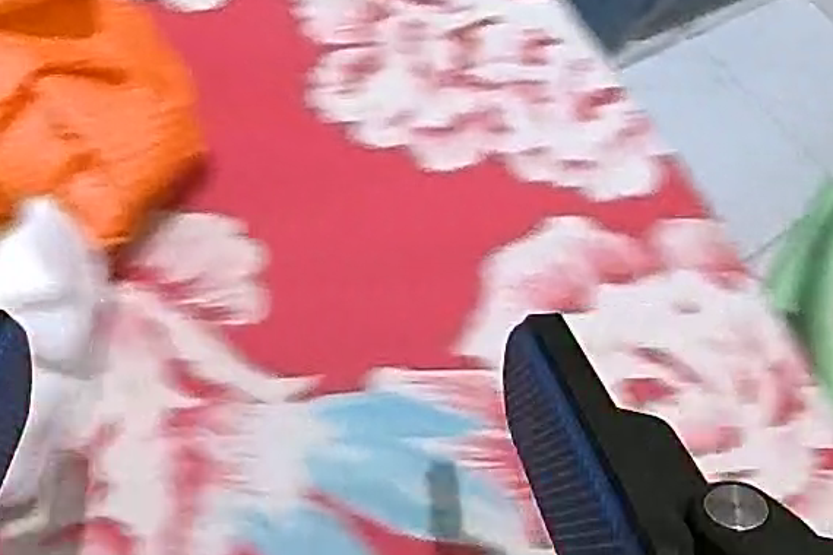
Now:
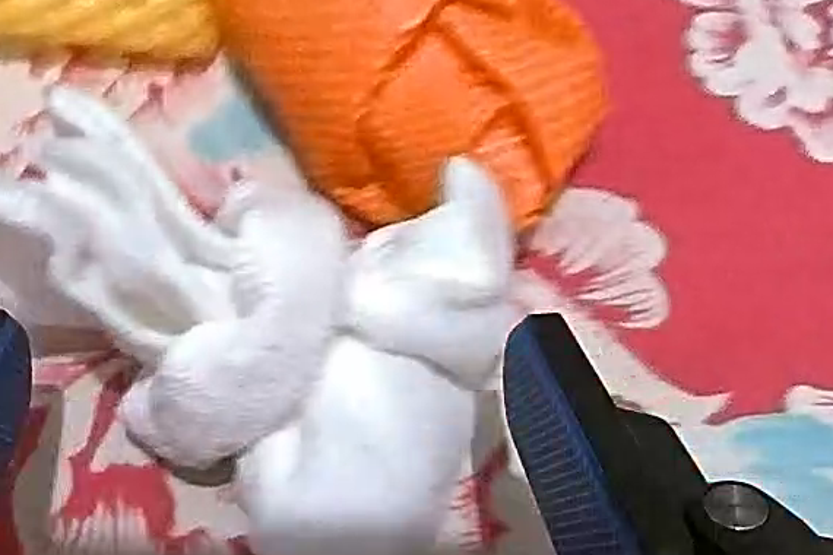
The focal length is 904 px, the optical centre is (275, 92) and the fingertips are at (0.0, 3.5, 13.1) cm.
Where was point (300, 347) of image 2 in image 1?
out of view
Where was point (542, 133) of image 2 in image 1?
[115, 171]
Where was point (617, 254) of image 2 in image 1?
[216, 265]
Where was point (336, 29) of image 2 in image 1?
out of view
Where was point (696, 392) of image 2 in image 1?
[283, 376]
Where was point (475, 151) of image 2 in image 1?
[56, 190]
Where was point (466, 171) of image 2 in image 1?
[42, 206]
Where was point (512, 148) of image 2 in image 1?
[93, 185]
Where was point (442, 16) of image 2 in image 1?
[37, 85]
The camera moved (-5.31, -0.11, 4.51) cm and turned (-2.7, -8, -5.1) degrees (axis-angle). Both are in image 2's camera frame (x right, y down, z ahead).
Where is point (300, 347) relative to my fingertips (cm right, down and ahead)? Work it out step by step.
In image 1: out of view, so can't triangulate
Estimated depth ≈ 11.4 cm
Right of the camera = (x - centre x) · depth / focal length = (300 - 275) · 11.4 / 904 = 0.3 cm
Down from the camera = (y - centre y) · depth / focal length = (347 - 92) · 11.4 / 904 = 3.2 cm
Offset = (right, down, depth) - fingertips = (0.3, 3.2, 11.4) - (0.0, 3.5, 13.1) = (0.3, -0.3, -1.7) cm
Between the fingers? yes
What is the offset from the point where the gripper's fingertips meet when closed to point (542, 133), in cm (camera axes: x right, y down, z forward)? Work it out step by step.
In image 1: (115, 171)
Lens distortion: small
Without the rotation = (115, 171) rotated by (2.7, 8, 5.1) degrees = (239, 119)
Shift in x = 239 - 542 = -303 px
Pixels from centre = 239 - 275 = -36 px
Depth = (focal length · move right - pixels from centre · move ahead) / shift = (904 · (-5.31) - (-36) · 4.51) / (-303) = (-4800.24 - (-162.36)) / (-303) = -4637.88 / (-303) = 15.3 cm
Right of the camera ≈ 4.7 cm
Down from the camera ≈ 0.7 cm
Offset = (right, down, depth) - fingertips = (4.7, 0.7, 15.3) - (0.0, 3.5, 13.1) = (4.7, -2.8, 2.2) cm
Between the fingers? no
